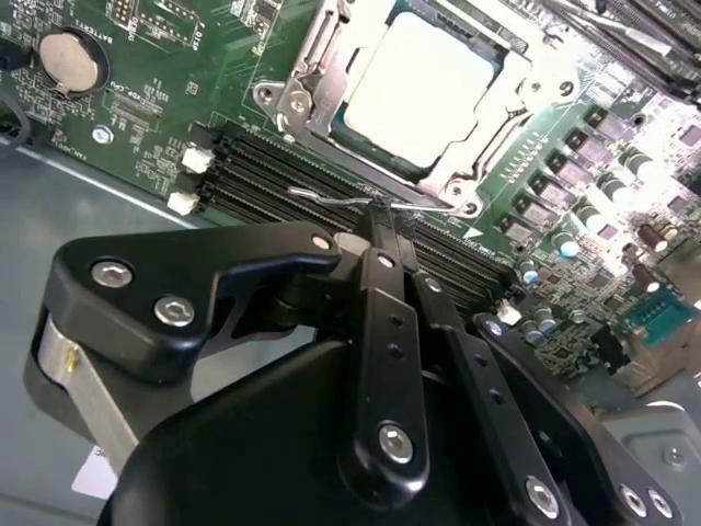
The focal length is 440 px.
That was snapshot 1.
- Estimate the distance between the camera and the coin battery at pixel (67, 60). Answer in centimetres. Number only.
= 15.2
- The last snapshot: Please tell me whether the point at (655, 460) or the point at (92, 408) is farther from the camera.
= point at (655, 460)
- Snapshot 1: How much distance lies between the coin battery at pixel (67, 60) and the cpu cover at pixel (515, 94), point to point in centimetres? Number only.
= 15.9
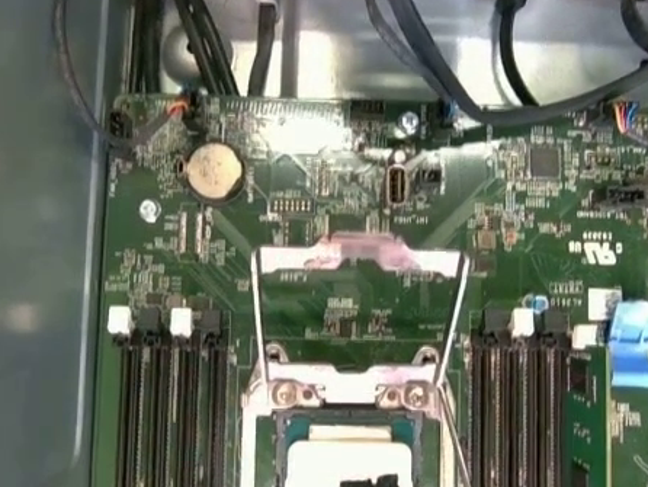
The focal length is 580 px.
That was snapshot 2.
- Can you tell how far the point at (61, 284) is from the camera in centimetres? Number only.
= 18.5
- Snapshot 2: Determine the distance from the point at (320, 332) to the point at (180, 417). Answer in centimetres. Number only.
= 5.7
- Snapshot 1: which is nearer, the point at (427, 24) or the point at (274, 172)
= point at (427, 24)
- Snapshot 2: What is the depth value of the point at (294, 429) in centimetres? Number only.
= 19.6
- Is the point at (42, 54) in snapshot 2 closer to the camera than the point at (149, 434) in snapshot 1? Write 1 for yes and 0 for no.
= 0
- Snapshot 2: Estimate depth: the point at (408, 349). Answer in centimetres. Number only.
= 20.6
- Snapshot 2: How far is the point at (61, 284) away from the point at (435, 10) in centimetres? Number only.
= 17.7
